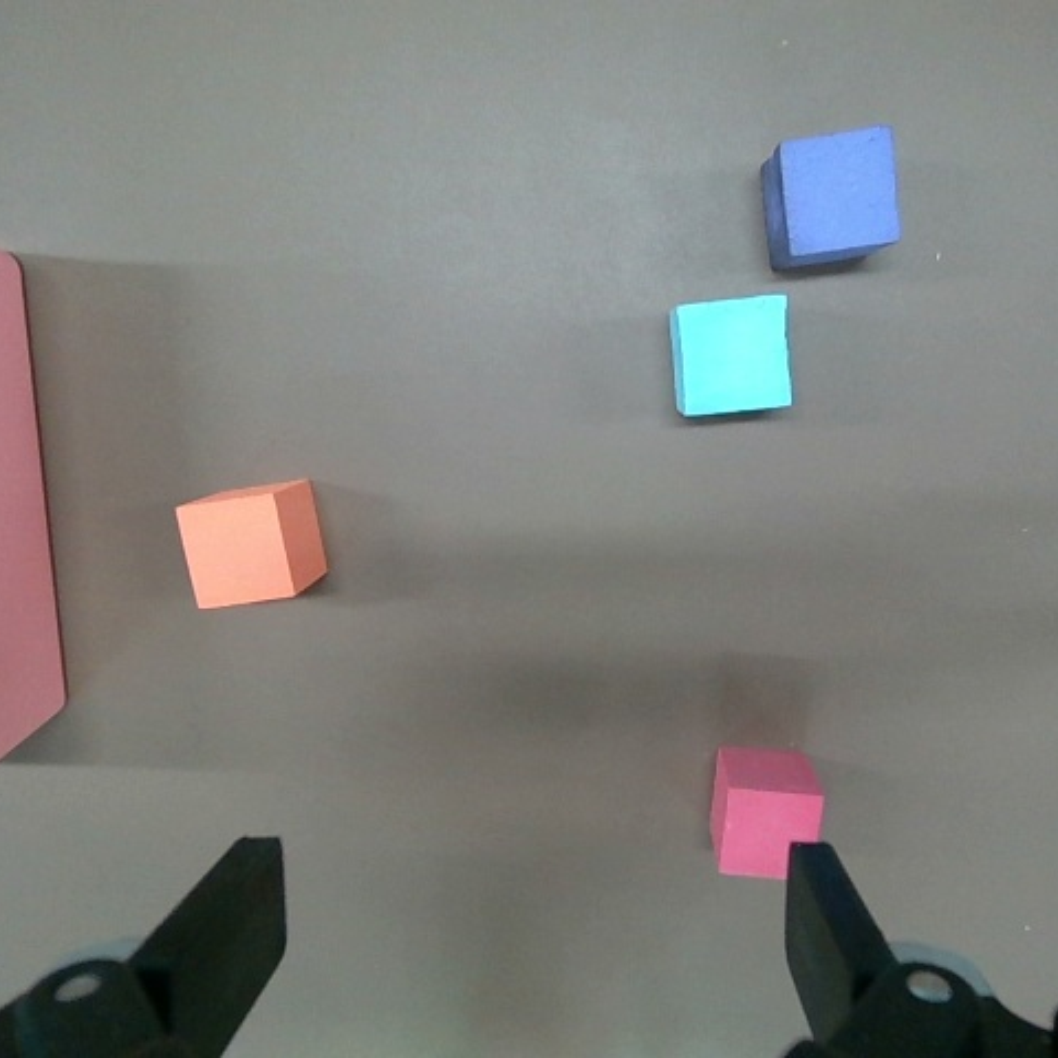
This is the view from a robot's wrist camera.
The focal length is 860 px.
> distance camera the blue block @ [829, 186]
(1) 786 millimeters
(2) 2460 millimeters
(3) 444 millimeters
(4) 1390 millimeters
3
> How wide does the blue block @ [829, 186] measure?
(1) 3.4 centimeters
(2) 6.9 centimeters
2
